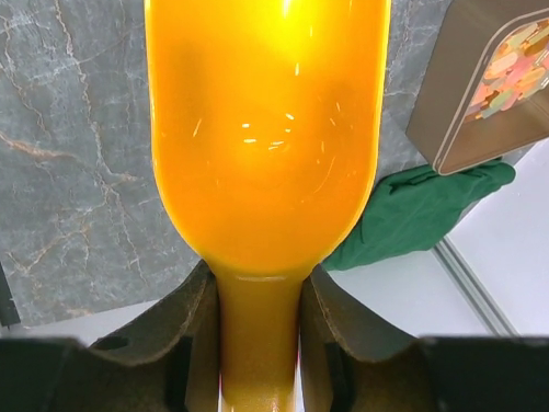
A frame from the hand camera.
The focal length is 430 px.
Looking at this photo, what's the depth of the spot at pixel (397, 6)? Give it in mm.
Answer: 331 mm
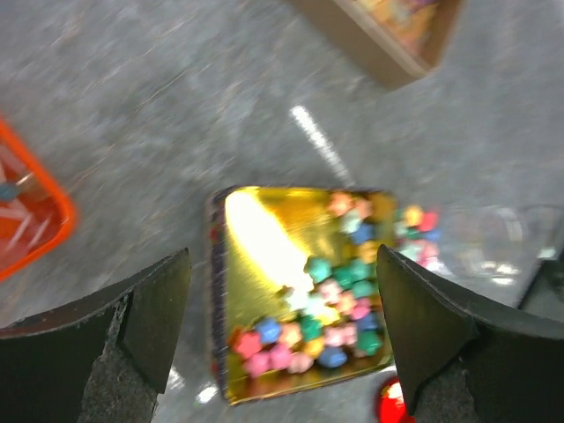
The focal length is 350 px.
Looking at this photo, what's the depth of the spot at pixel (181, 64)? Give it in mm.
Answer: 296 mm
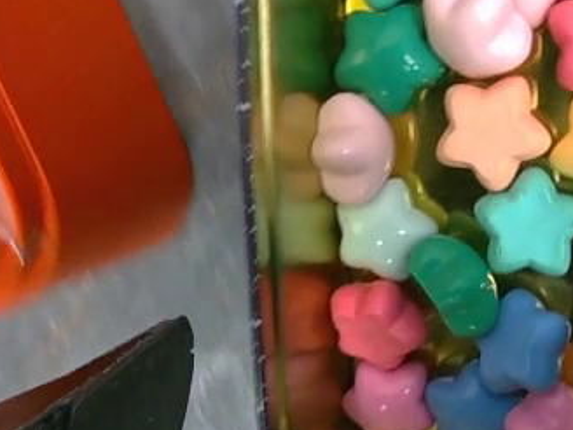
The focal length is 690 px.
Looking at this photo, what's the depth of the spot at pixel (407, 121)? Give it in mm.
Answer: 155 mm
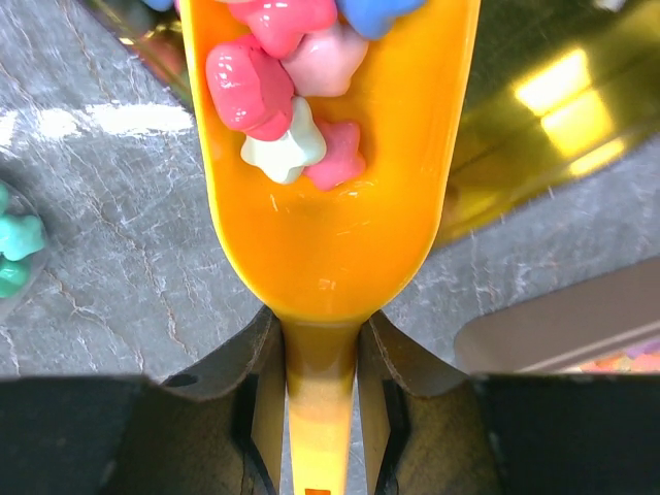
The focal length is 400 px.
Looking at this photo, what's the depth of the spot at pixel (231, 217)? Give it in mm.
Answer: 112 mm
